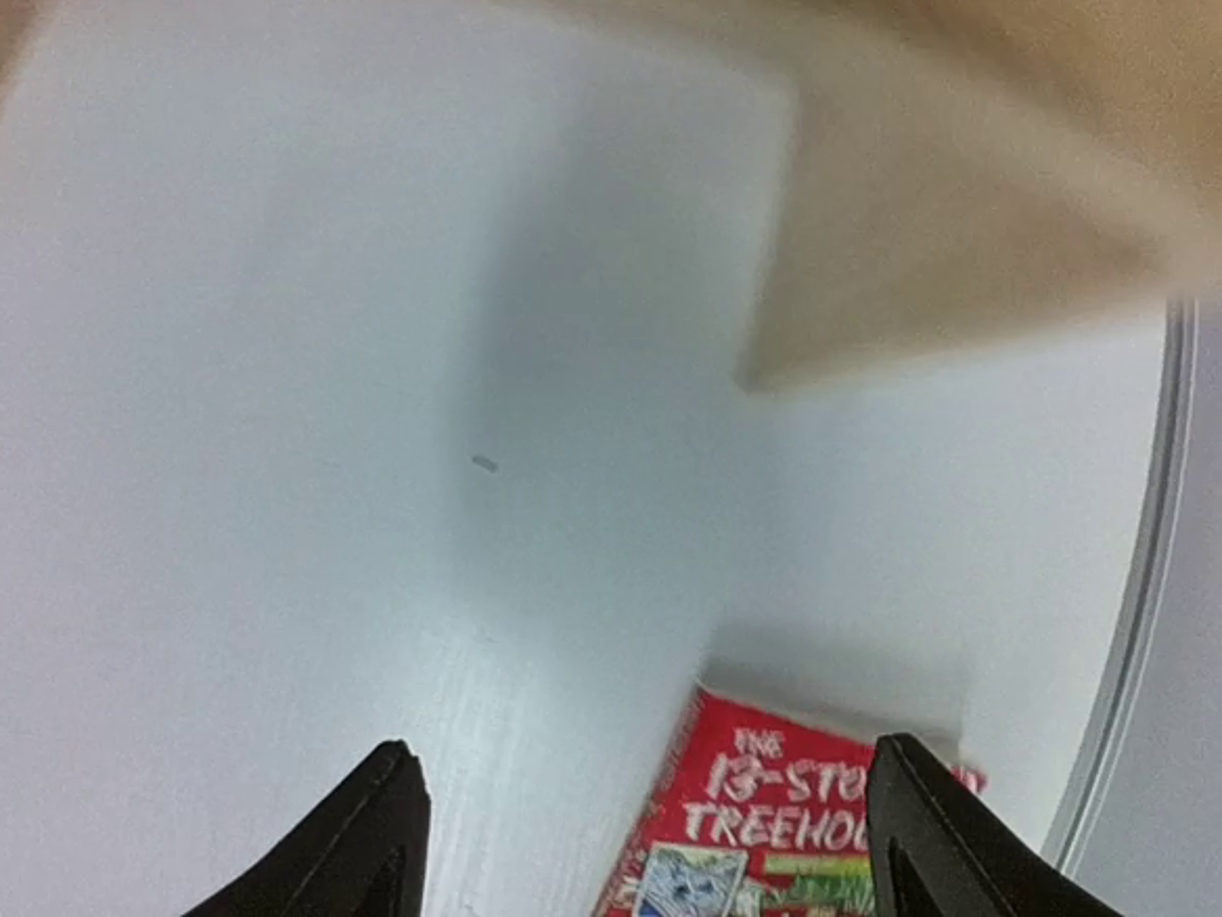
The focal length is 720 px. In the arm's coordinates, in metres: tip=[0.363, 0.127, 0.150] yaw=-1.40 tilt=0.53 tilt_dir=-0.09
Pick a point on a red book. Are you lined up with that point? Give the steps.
Red book: at (802, 834)
Spot straight below the gripper: (581, 586)
Error right in the image: about 0.080 m
Error up in the image: about -0.101 m
Image right, in the arm's axes = (cos(yaw), sin(yaw)) = (cos(-1.40), sin(-1.40)) = (0.170, -0.985)
Image up, in the arm's axes = (-sin(yaw), cos(yaw)) = (0.985, 0.170)
Move = error right * image right + error up * image up = 0.080 * (0.170, -0.985) + (-0.101) * (0.985, 0.170) = (-0.086, -0.096) m
Target = tip + move = (0.363, 0.127) + (-0.086, -0.096) = (0.277, 0.031) m
Length of the move = sqrt((-0.086)^2 + (-0.096)^2) = 0.129 m
Lined up (within 0.02 m)? 0.129 >= 0.02, so no
